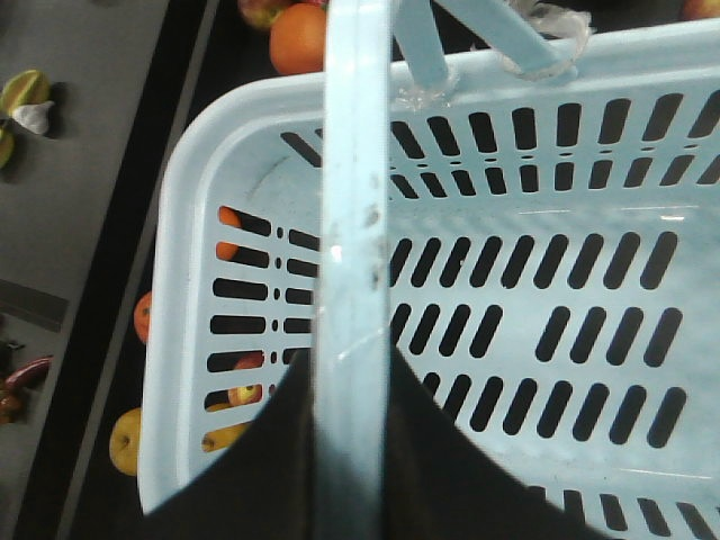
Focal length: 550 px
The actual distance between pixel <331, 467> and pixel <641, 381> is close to 264 mm.
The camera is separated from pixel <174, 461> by 232 mm.
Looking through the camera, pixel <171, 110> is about 853 mm away.
